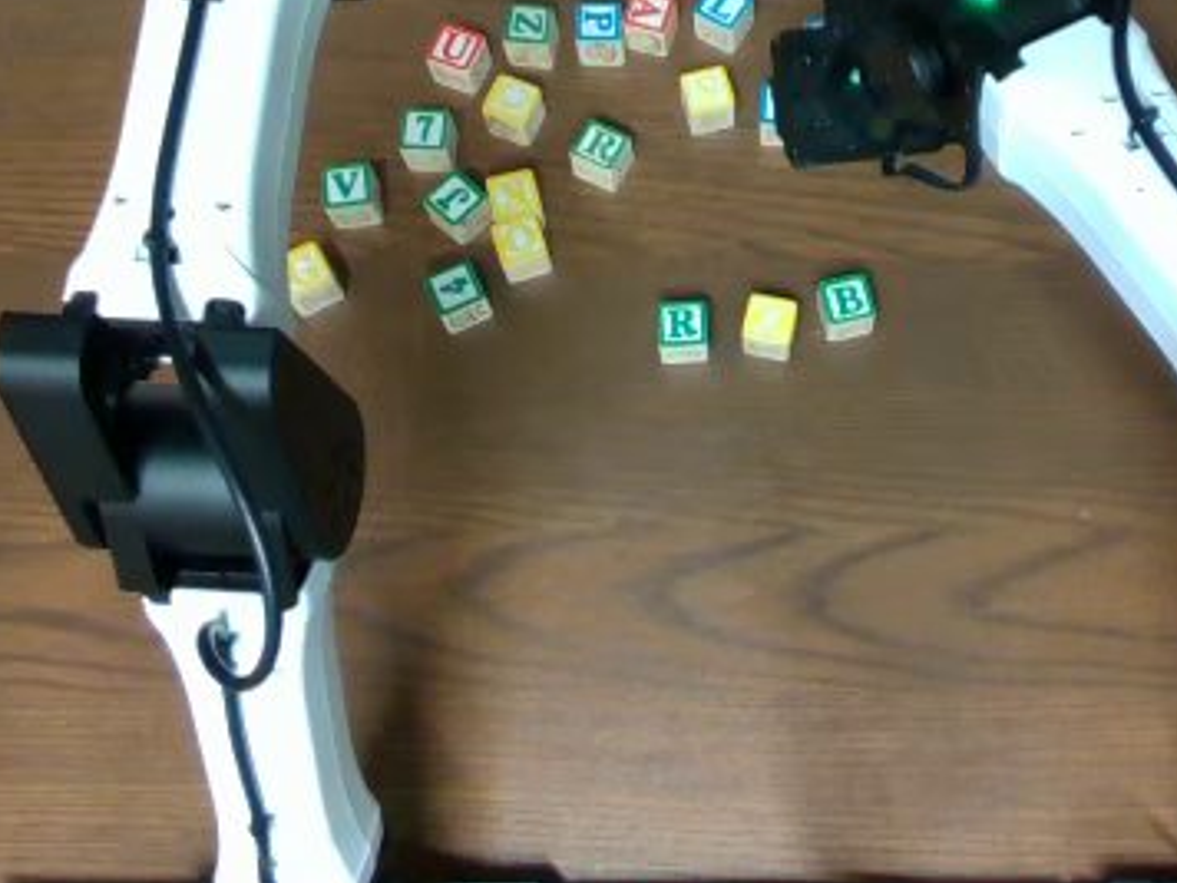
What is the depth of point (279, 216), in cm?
54.0
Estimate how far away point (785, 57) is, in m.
0.749
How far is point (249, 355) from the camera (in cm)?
48.1
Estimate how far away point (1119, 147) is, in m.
0.543
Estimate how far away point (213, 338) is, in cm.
48.4
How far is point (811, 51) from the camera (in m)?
0.753
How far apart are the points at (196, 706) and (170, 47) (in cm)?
25.7
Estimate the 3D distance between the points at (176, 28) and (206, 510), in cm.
16.8
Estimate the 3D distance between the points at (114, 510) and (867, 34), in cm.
38.9
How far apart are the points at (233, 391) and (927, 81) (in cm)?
28.6
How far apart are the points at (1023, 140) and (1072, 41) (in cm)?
4.1
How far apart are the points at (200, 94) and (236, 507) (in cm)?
14.2
